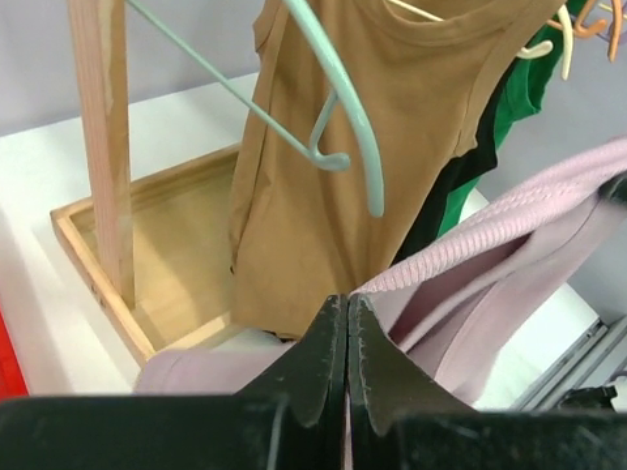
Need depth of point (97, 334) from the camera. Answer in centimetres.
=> 60.7 centimetres
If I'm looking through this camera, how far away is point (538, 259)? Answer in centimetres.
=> 18.6 centimetres
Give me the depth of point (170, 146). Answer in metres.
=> 0.796 metres
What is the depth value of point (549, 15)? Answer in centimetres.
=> 41.6 centimetres
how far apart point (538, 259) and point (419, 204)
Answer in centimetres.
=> 37.6 centimetres
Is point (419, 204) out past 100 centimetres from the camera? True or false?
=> false
